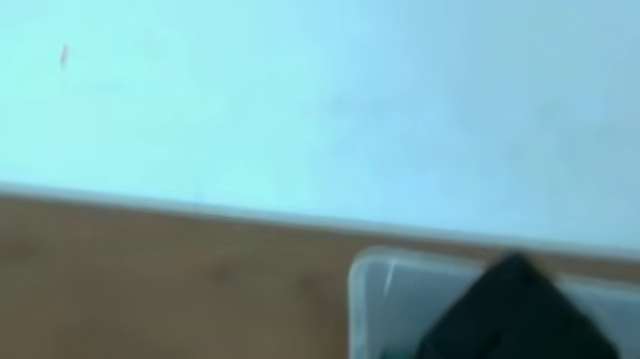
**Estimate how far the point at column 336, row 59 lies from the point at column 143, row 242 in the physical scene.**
27 centimetres

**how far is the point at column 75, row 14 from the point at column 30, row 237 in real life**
23 centimetres

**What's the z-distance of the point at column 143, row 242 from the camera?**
64 centimetres

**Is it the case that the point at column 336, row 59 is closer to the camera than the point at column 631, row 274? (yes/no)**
Yes

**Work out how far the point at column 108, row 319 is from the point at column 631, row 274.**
56 centimetres

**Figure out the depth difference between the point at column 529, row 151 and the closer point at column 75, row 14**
10 centimetres

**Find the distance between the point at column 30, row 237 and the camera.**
62 centimetres

